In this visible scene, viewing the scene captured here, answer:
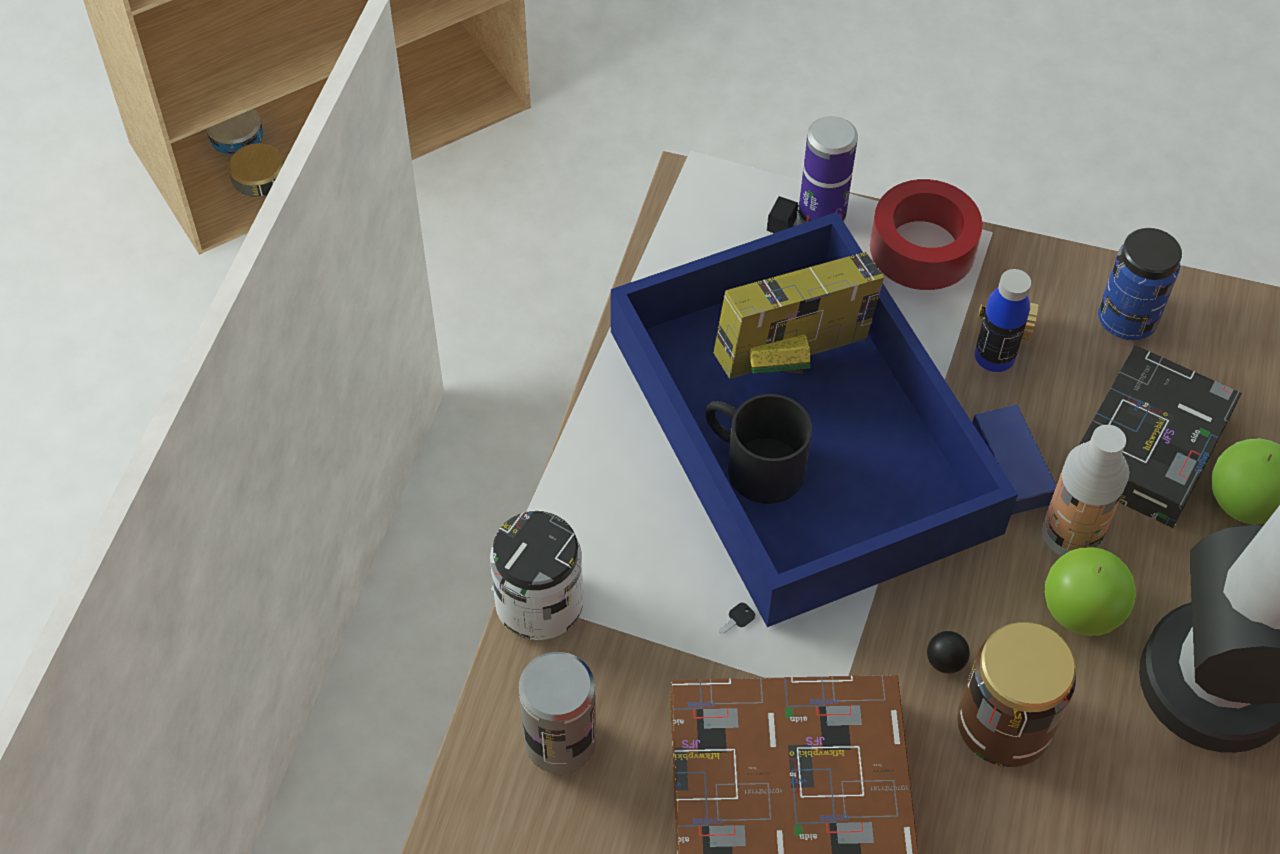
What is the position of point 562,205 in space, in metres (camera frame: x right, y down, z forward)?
(-0.119, -0.341, 2.904)

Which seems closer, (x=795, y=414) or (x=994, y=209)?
(x=795, y=414)

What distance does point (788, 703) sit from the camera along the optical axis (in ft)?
5.57

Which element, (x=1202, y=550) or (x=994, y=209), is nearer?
(x=1202, y=550)

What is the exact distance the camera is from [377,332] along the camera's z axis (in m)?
2.32

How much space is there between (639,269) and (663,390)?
0.22m

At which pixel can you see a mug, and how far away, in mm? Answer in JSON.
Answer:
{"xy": [765, 438], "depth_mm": 1909}

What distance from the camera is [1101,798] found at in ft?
5.60

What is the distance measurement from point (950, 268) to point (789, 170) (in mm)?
980

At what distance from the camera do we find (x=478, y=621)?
250.6 cm

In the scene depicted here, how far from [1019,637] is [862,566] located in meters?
0.18

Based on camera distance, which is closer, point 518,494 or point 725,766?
point 725,766

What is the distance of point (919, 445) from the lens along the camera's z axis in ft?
6.27

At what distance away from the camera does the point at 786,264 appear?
6.569ft

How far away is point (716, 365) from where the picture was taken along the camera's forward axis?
1964 millimetres

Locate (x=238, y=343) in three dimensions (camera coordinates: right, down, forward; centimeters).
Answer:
(-40.0, -8.3, 187.7)

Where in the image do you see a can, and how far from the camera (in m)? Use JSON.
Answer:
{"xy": [827, 168], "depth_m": 1.977}

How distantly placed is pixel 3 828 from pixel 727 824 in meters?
0.62

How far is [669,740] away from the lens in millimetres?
1734
